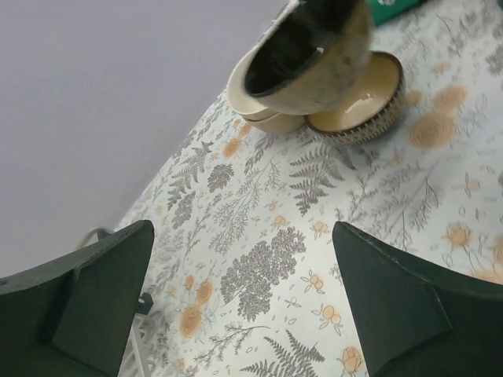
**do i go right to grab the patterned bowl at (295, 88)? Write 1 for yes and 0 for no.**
1

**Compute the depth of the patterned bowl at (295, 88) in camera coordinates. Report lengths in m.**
0.211

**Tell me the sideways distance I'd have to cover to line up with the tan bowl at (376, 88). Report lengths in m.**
right 0.154

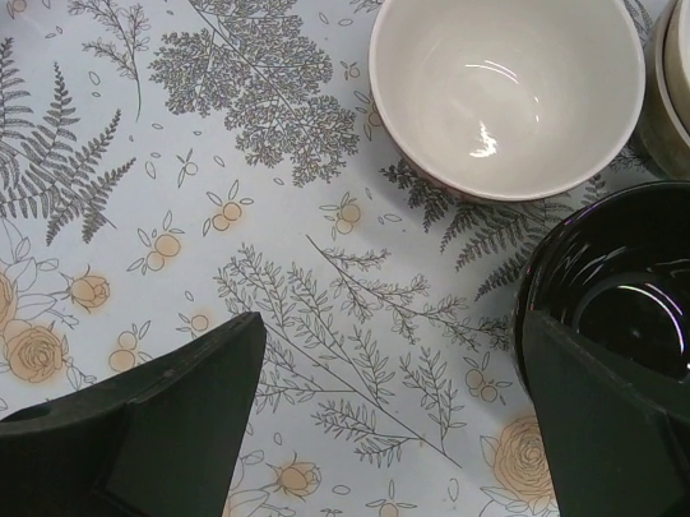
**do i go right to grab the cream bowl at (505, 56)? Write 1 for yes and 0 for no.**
1

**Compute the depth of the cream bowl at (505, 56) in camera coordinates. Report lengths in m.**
0.267

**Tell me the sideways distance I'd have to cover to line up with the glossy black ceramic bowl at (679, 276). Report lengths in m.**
right 0.124

